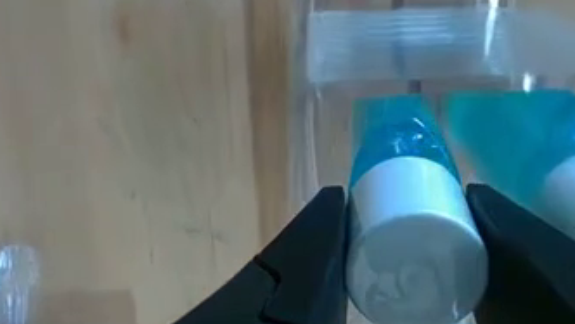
**Given 10 centimetres, is the spot at (123, 148) nearer the camera than that? Answer yes or no.**
No

**Am I right that the spot located at (494, 38) is closer to the camera than the spot at (177, 264), or not? Answer yes or no.**
Yes

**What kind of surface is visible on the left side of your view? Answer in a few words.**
A light wooden surface.

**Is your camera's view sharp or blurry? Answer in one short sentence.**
The view is rather soft and blurry, especially toward the right edge.

**Could you estimate how far the spot at (177, 16) is from the camera? Answer in a sentence.**
I'd estimate 15.7 centimetres.

**How much distance separates the camera from the spot at (516, 11)? Answer in a sentence.**
The spot at (516, 11) sits about 15.2 centimetres away.

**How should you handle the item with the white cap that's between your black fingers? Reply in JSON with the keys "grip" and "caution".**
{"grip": "Hold it gently by the sides of the white cap with both fingers", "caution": "Avoid squeezing hard, and keep it from knocking the clear container"}

